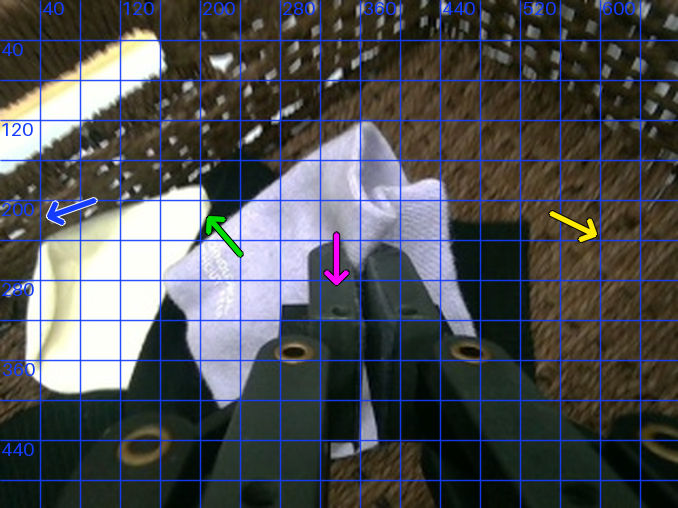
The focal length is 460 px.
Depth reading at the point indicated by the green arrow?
166 millimeters.
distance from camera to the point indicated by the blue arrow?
172 millimeters.
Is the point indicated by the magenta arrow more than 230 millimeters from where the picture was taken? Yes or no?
No.
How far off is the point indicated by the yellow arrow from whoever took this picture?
200 millimeters.
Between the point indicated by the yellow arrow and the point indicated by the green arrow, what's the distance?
159 millimeters.
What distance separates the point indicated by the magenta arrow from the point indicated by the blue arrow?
140 millimeters.
